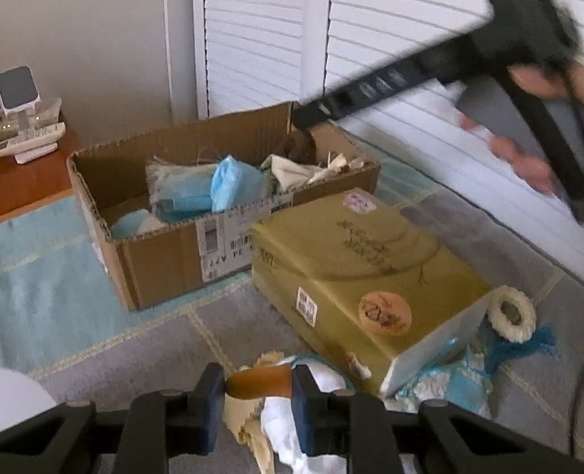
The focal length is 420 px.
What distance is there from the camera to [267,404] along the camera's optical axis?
0.202 metres

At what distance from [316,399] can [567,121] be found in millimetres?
196

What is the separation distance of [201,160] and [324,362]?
24.8cm

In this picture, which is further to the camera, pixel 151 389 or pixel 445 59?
pixel 151 389

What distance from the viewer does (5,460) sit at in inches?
2.19

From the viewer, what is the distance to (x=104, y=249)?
269mm

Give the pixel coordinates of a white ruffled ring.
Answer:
(513, 314)

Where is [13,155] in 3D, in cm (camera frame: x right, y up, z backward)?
(-46.1, 14.8, -59.3)

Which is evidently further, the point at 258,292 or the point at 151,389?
the point at 258,292

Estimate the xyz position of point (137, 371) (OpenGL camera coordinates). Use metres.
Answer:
(-0.098, -0.085, -0.246)

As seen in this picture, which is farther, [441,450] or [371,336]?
[371,336]

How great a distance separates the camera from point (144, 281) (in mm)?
269

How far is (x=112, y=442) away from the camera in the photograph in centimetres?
8.2

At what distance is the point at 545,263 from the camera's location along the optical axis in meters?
0.353

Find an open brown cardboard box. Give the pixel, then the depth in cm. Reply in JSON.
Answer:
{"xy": [173, 238], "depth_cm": 26.3}

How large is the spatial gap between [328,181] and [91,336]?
0.206 m

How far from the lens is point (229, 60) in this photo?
2.687 feet

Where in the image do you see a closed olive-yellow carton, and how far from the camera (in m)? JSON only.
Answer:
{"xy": [355, 278], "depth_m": 0.237}

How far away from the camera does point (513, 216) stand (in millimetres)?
406
